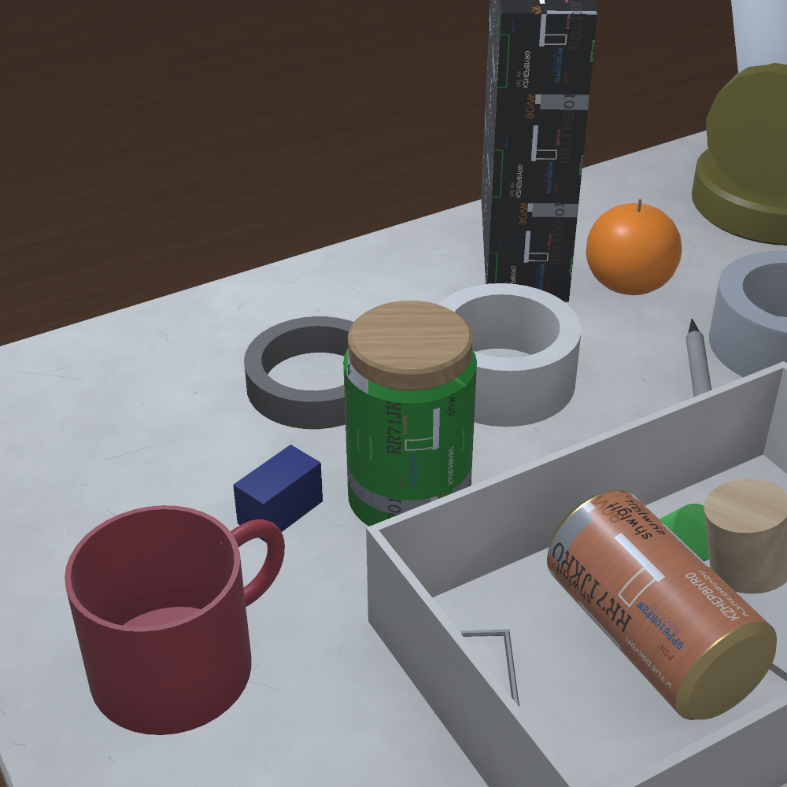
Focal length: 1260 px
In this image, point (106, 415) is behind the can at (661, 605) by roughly 0.223 m.
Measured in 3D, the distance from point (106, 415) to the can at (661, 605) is 0.415 m.
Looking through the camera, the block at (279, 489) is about 0.766 m away.
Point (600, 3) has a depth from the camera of 3.479 m.
